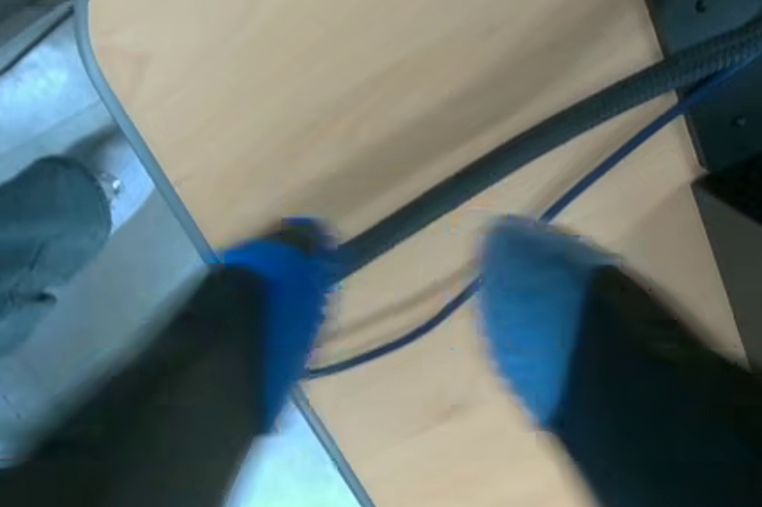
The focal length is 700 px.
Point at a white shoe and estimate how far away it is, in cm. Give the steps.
Position in the image: (103, 152)
Endpoints: (91, 137), (135, 211)
Size in pixels = √((135 − 91)² + (211 − 137)²) = 86 px
Actual size ≈ 12.9 cm
Distance = focal length × actual size ÷ size in pixels = 700 × 12.9 ÷ 86 = 105.0 cm
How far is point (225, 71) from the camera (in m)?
0.321
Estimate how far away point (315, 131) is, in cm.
33.3
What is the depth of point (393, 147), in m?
0.337
